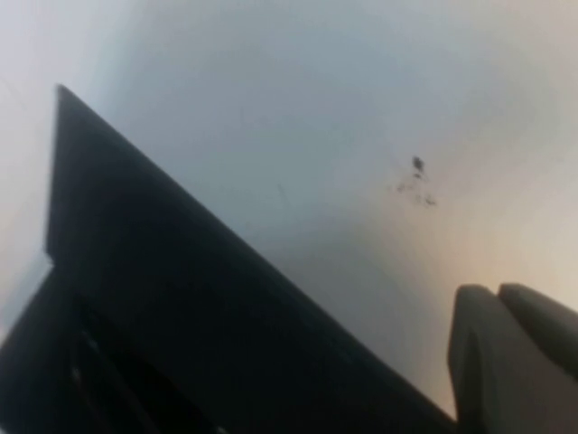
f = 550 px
### How far are point [487, 49] and point [26, 269] from each other?
(A) 33 cm (B) 20 cm
(B)

### Depth estimate for point [487, 49], please.
(A) 37 cm (B) 18 cm (C) 9 cm (D) 4 cm
(B)

### Does point [526, 61] or point [265, 166] sit farther from the camera?
(A) point [526, 61] (B) point [265, 166]
(B)

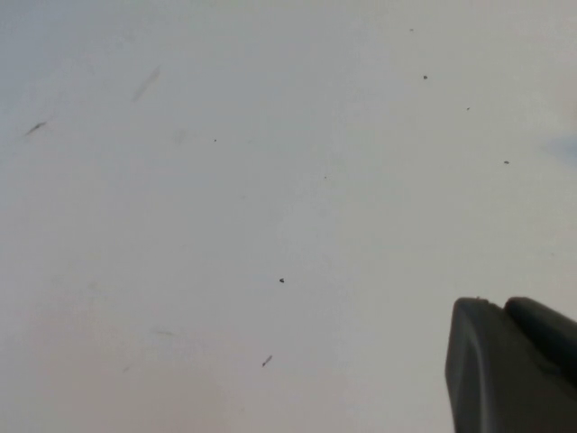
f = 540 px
### How far are point [404, 121] and point [264, 265] from each other?
(A) 28 cm (B) 14 cm
(B)

### Depth estimate for point [533, 177], please.
(A) 18 cm (B) 31 cm
(B)

### Does point [404, 121] or point [347, 409] sit farther from the camera?
(A) point [347, 409] (B) point [404, 121]
(B)

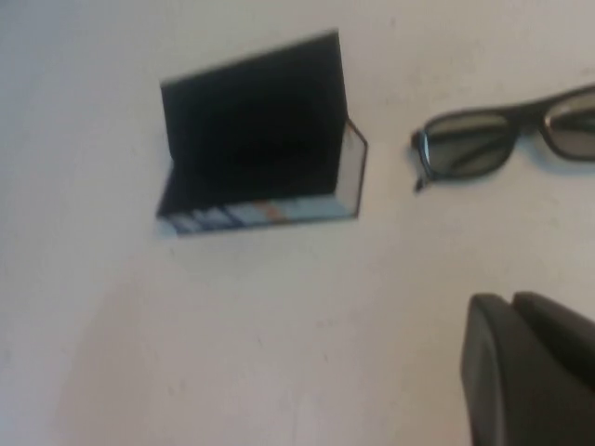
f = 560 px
### How far are point [99, 300] and point [111, 44] from each other?
(A) 59 cm (B) 38 cm
(B)

### Depth estimate for point [379, 342], please.
(A) 56 cm (B) 35 cm
(B)

### Does point [99, 300] or point [545, 117] sit farther from the camera?
(A) point [545, 117] (B) point [99, 300]
(B)

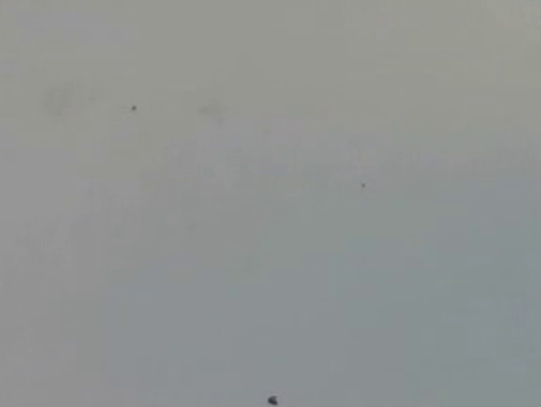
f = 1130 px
### How far are point [453, 156] and point [49, 226] from each other?
(A) 12 cm (B) 2 cm (C) 7 cm (D) 4 cm
(A)

### Depth estimate for point [504, 224], please.
(A) 58 cm (B) 9 cm (C) 31 cm (D) 17 cm
(C)

